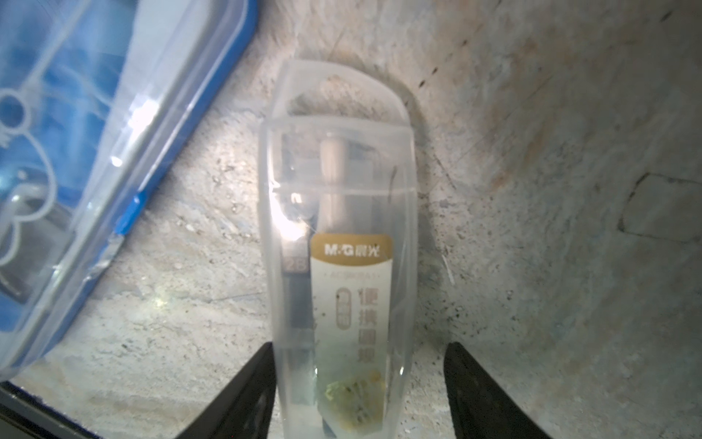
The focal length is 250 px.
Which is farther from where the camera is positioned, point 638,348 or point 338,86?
point 638,348

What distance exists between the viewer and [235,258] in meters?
0.090

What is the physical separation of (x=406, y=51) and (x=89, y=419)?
0.195m

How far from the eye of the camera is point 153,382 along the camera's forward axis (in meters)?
0.110

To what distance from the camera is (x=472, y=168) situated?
0.079 m

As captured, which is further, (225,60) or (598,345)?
(598,345)

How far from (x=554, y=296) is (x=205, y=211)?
13.0cm

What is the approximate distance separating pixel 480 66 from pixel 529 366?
0.360 ft

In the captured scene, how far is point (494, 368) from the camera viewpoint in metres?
0.102

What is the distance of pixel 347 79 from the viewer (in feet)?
0.238

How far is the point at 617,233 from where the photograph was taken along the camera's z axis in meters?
0.084

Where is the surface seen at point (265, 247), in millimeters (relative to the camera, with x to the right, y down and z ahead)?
(-30, 9, 87)

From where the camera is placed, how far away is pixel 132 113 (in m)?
0.063

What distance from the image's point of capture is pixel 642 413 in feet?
0.358

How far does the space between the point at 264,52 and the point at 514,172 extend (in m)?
0.084

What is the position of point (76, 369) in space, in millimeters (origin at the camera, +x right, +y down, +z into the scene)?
(-116, 59, 108)

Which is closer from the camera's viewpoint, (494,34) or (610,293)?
(494,34)

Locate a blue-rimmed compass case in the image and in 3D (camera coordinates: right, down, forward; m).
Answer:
[74,151], at (-0.071, -0.016, 0.065)

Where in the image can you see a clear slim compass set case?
(338,247)
